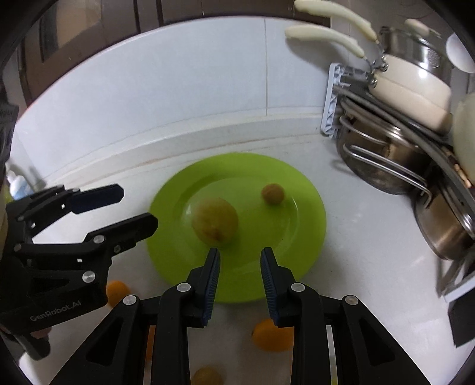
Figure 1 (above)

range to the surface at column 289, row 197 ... 9.1 inches
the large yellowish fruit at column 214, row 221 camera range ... 7.0 inches
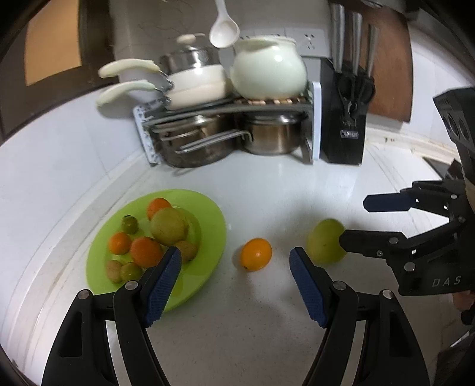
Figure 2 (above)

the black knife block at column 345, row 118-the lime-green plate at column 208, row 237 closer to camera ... the lime-green plate
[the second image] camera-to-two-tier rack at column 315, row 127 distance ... 11.5 inches
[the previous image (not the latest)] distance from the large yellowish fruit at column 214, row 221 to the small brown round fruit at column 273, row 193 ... 3.3 inches
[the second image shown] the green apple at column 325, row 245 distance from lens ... 6.3 inches
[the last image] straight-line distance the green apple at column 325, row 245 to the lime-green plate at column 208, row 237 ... 5.4 inches
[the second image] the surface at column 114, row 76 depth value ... 13.0 inches
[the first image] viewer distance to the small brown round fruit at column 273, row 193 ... 8.8 inches
